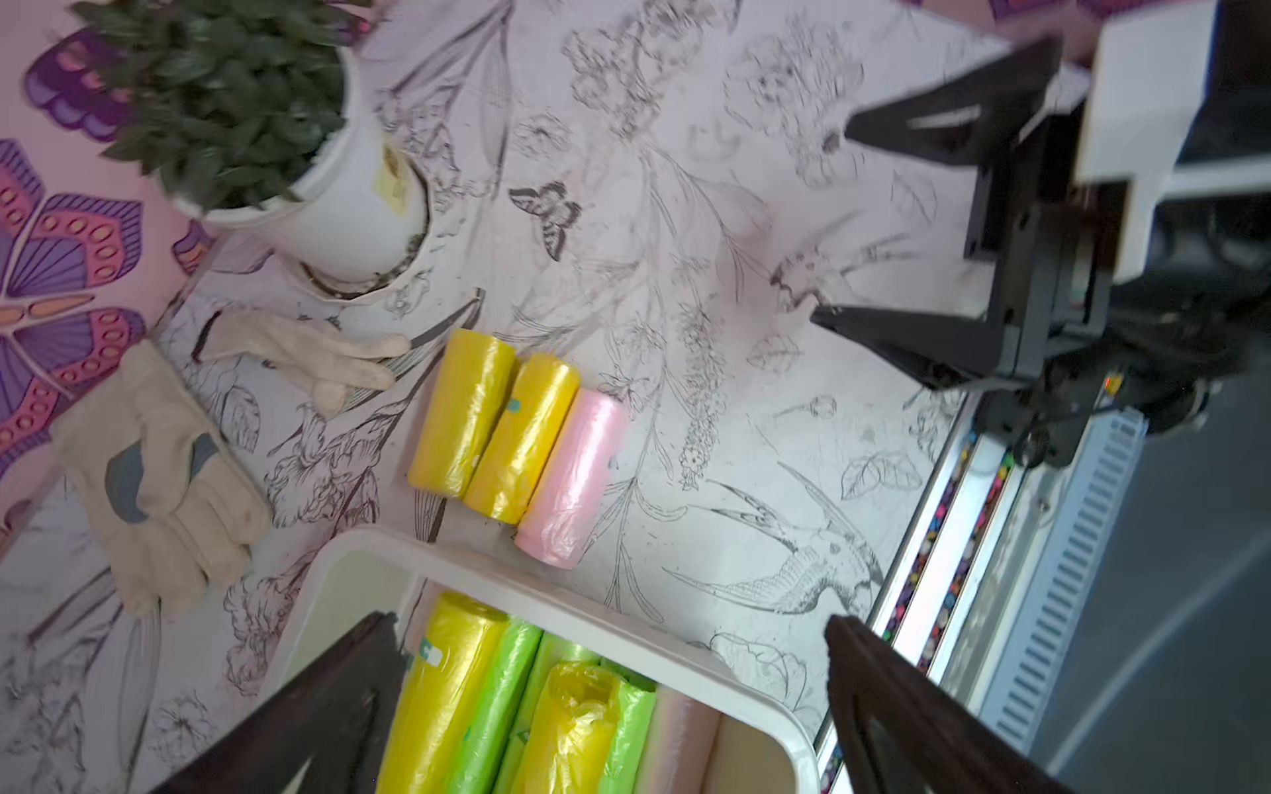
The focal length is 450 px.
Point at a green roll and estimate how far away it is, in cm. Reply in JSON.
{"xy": [478, 753], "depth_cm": 31.2}
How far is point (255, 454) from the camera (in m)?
0.419
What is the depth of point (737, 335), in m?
0.411
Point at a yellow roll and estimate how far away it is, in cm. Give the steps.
Location: (510, 470)
Opposite edges: (496, 426), (551, 450)
Size in the image = √((551 − 496)² + (450 − 426)²) = 60 px
Physical size ≈ 4.8 cm
Depth = focal length × physical size ÷ size in the image = 450 × 4.8 ÷ 60 = 36.0 cm
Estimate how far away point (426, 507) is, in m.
0.399
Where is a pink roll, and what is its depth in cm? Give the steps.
Location: (553, 530)
Opposite edges: (546, 466), (603, 491)
Size in the image = √((603 − 546)² + (491 − 466)²) = 62 px
Physical size ≈ 5.0 cm
Depth = focal length × physical size ÷ size in the image = 450 × 5.0 ÷ 62 = 36.3 cm
